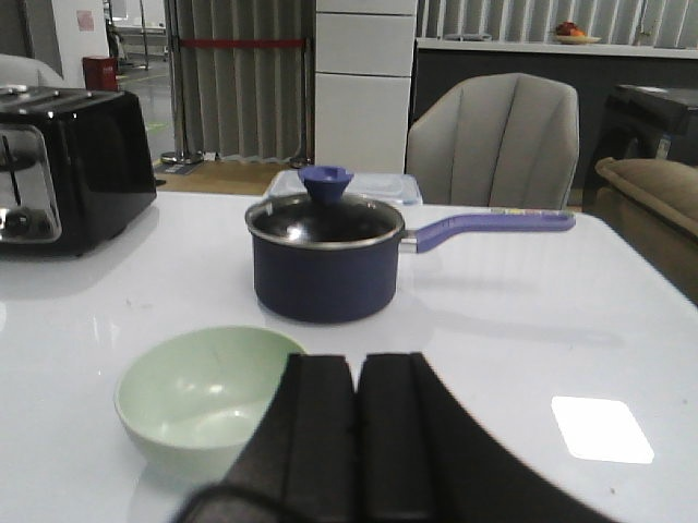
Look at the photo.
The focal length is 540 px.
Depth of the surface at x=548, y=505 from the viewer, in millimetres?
The surface at x=548, y=505 sits 71mm from the camera.

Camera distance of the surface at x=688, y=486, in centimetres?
The camera sees the surface at x=688, y=486 at a depth of 37.5cm.

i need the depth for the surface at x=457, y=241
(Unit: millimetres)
In camera coordinates, the surface at x=457, y=241 has a depth of 782mm.

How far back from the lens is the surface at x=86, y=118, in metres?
The surface at x=86, y=118 appears at a camera distance of 0.655m.

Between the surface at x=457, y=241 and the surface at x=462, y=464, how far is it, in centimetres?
The real-world distance between the surface at x=462, y=464 and the surface at x=457, y=241 is approximately 71.9cm.

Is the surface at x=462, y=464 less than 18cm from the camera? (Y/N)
Y.

